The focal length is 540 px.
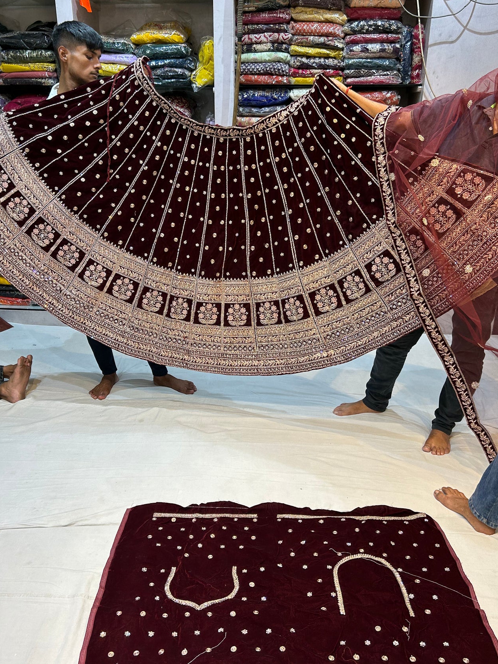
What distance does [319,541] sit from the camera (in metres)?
1.58

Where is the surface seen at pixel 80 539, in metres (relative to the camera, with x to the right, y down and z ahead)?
(-0.49, 0.61, 1.56)

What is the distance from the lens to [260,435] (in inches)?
83.0

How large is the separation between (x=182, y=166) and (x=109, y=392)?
105 centimetres

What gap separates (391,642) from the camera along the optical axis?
1.29 m

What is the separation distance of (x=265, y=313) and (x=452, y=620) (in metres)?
1.15

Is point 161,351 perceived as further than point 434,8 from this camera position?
No

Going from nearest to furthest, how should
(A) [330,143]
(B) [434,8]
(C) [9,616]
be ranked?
1. (C) [9,616]
2. (A) [330,143]
3. (B) [434,8]

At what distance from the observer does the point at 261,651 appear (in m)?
1.24

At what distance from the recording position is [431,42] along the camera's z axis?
284cm

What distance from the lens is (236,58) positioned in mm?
2865

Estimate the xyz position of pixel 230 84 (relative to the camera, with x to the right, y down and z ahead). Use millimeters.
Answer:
(-104, -1354, 2918)

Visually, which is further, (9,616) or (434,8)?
(434,8)

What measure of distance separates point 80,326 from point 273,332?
754 millimetres

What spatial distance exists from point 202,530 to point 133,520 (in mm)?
212

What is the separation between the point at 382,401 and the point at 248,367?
637 mm

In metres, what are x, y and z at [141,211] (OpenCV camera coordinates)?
(-0.42, -0.47, 2.07)

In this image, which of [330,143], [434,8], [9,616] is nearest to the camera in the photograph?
[9,616]

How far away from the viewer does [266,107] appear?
301 cm

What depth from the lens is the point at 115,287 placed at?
2076mm

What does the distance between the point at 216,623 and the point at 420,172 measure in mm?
1413

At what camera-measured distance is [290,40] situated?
289 cm
